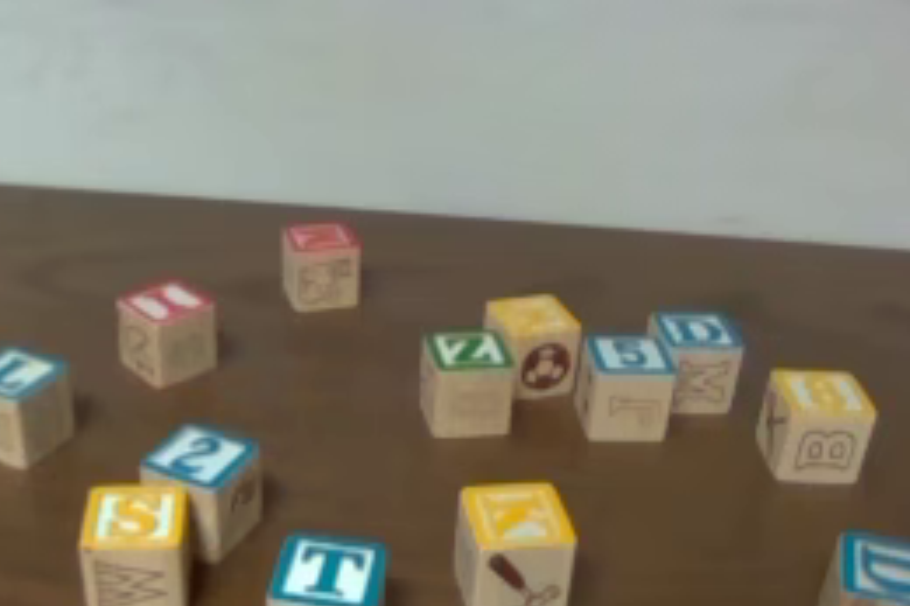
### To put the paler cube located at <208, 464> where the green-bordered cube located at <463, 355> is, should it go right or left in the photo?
right

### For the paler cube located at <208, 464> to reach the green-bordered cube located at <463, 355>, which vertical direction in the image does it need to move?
up

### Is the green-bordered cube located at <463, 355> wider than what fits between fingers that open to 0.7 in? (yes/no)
Yes.

